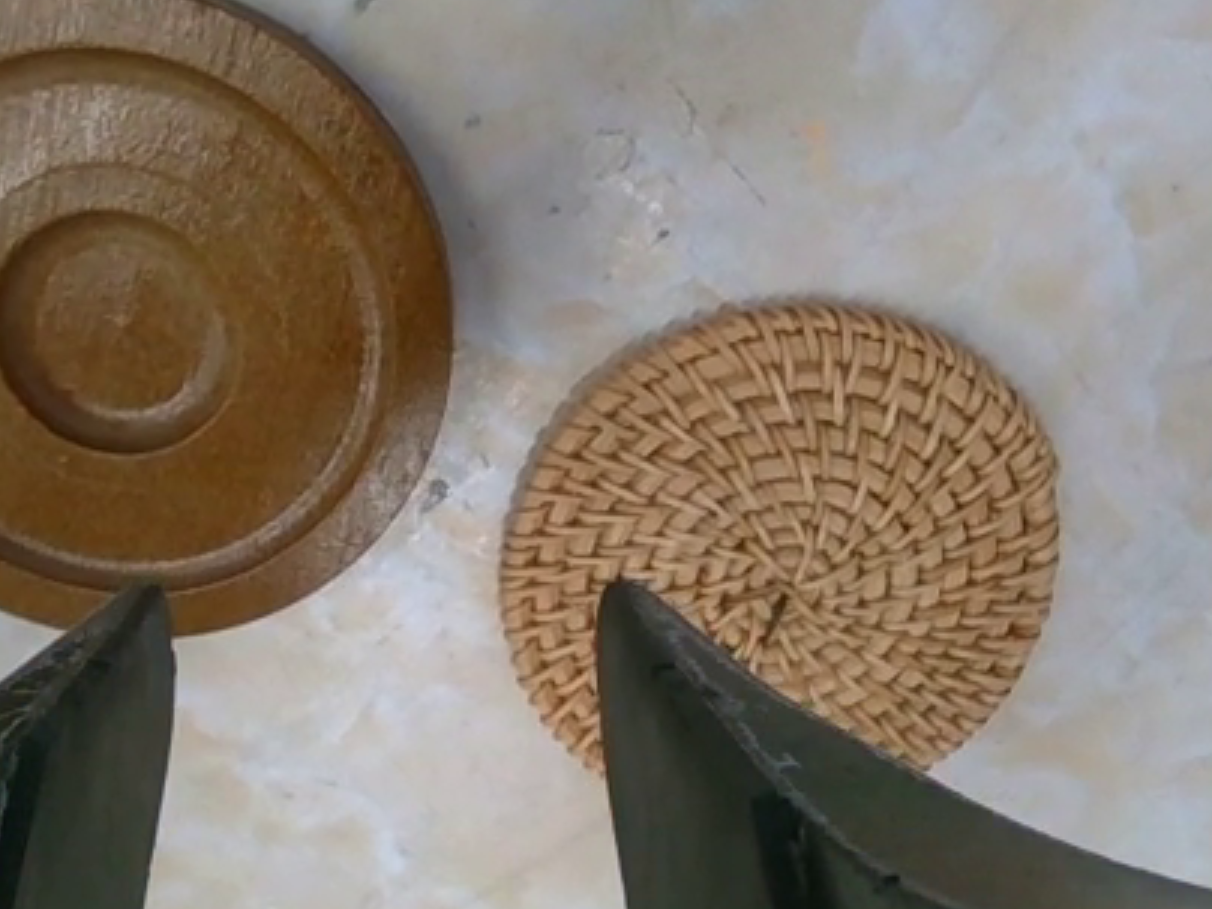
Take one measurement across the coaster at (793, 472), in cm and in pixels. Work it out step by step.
Physical size ≈ 9.6 cm
Edges: (504, 538), (1056, 533)
Size in pixels = sqrt((1056 - 504)^2 + (538 - 533)^2) = 552 px
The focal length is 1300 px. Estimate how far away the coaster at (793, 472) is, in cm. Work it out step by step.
Depth = focal length * physical size / size in pixels = 1300 * 9.6 / 552 = 22.6 cm
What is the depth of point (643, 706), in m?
0.118
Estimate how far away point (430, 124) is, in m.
0.206
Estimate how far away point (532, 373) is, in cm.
22.1
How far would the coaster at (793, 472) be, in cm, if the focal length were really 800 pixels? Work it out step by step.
Depth = focal length * physical size / size in pixels = 800 * 9.6 / 552 = 13.9 cm
